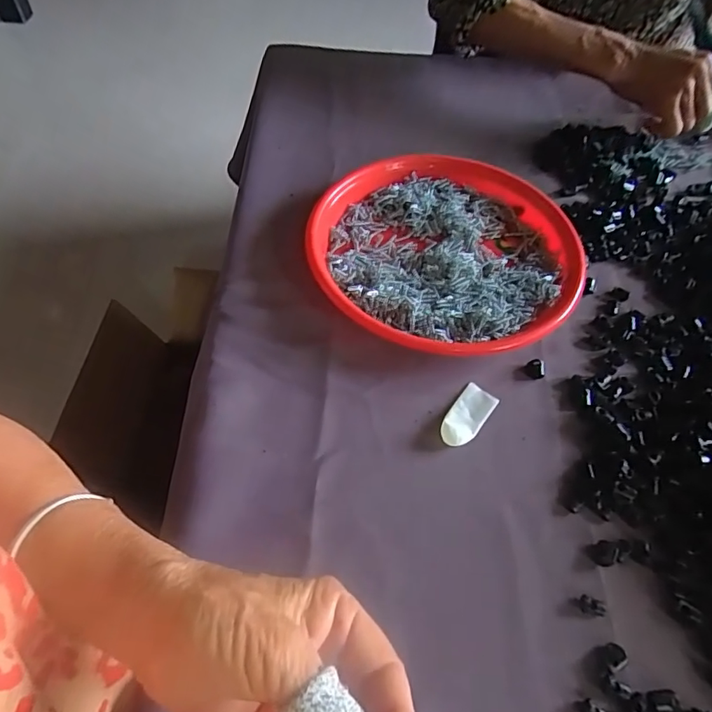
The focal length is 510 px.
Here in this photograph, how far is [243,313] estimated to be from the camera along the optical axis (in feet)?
1.383

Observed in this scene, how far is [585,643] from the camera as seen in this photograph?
11.74 inches

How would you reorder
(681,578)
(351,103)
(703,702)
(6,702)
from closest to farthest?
(6,702), (703,702), (681,578), (351,103)

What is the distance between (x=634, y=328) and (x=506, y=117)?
0.349 metres

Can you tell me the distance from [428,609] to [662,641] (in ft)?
0.452

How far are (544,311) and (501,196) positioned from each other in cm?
15.1

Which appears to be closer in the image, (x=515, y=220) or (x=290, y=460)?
(x=290, y=460)

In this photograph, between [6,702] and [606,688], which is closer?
[6,702]

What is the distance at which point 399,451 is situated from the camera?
365mm

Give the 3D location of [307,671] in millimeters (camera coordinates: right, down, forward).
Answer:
(-18, 116, 187)

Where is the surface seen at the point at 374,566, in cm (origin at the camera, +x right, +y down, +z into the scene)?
(1.2, 13.4, 32.5)

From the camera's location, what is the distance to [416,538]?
33.2cm

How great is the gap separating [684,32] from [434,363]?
0.623 m

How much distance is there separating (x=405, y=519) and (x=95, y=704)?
0.651 ft

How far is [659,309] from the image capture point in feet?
1.432

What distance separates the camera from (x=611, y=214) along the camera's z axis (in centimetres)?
49.4

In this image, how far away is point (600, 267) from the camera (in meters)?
0.466

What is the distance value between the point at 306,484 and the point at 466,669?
0.476ft

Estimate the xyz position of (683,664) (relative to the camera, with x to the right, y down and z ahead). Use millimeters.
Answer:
(189, 178, 293)

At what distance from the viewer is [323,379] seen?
1.285 ft

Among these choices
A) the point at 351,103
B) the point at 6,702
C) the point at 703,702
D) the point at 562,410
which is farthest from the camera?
the point at 351,103

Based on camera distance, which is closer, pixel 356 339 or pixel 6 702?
pixel 6 702

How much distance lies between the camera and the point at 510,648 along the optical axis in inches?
11.66
